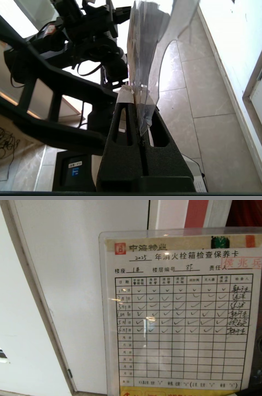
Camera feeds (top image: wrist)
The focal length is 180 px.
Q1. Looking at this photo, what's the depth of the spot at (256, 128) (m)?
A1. 1.096

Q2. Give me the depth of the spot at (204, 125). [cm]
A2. 137.0

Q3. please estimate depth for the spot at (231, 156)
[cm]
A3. 120.7

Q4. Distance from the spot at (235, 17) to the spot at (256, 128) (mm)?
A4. 668

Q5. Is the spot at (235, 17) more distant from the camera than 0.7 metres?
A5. Yep.

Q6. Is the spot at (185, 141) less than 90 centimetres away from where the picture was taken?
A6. Nope.

